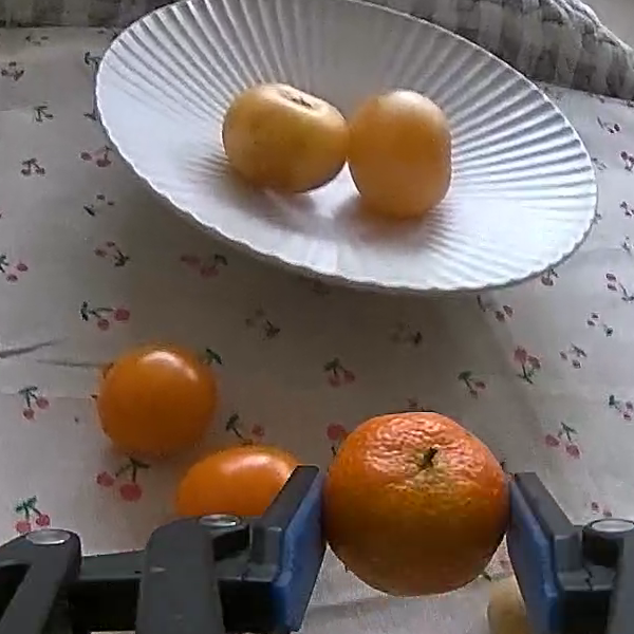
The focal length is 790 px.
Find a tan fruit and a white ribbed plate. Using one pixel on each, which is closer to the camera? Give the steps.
Tan fruit: at (282, 135), depth ≈ 28.9 cm
White ribbed plate: at (518, 207), depth ≈ 32.5 cm
Depths: 28.9 < 32.5
Closer: tan fruit
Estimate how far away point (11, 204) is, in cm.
27.6
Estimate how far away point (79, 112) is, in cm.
33.0
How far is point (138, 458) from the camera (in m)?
0.220
